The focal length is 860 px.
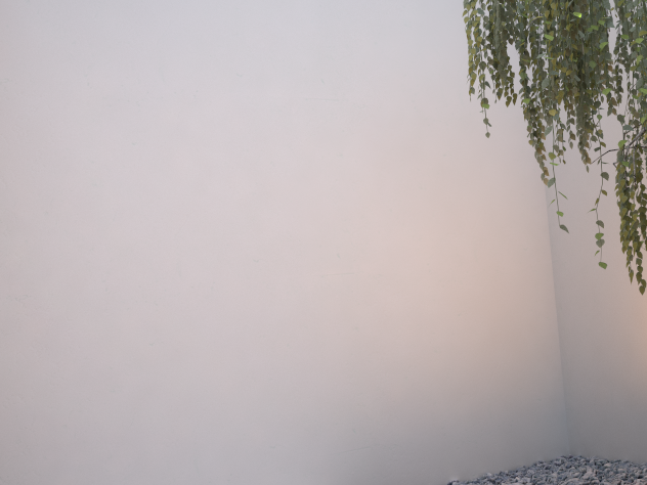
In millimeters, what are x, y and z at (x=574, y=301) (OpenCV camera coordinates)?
(1403, 323, 4739)

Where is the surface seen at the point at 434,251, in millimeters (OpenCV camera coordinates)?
(582, 42, 4651)

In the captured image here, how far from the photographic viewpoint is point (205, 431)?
4082 mm

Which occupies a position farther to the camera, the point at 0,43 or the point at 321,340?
the point at 321,340

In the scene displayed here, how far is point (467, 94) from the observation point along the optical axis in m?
4.87

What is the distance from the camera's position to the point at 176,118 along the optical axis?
13.9 feet

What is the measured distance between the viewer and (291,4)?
454 cm

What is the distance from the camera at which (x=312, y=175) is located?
4.45m

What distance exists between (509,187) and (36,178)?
2337 mm

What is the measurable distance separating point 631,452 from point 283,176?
2302 millimetres

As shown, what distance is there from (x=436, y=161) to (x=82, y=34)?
5.68ft

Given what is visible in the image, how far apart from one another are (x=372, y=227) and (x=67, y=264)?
4.54ft

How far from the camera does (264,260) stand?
14.1 ft

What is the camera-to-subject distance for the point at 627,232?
2313 millimetres

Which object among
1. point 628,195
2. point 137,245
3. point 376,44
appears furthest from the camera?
point 376,44

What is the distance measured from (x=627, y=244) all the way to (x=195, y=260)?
2.33m

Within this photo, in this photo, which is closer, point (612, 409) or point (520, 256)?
point (612, 409)

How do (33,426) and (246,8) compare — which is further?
(246,8)

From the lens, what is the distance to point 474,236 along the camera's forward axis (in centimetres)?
476

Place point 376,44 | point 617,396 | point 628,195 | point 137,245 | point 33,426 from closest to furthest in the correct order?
point 628,195 → point 33,426 → point 137,245 → point 617,396 → point 376,44

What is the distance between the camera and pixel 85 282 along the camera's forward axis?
4.00m

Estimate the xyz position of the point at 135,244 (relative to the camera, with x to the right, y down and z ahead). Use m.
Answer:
(-0.78, 0.02, 4.10)

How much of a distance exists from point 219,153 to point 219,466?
143 centimetres
